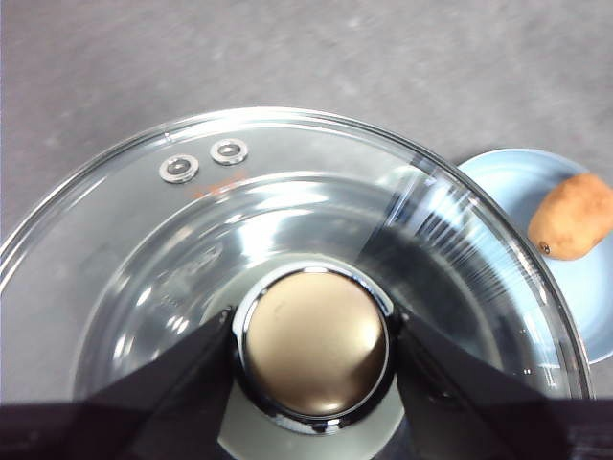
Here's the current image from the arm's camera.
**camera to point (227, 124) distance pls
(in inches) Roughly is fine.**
Around 7in.

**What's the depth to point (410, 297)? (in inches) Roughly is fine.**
Around 7in.

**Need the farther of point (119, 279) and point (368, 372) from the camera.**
Point (119, 279).

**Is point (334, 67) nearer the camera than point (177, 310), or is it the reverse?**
Point (177, 310).

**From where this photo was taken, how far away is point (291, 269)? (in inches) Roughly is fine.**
Around 5in.

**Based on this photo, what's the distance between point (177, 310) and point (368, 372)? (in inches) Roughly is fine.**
Around 4in.

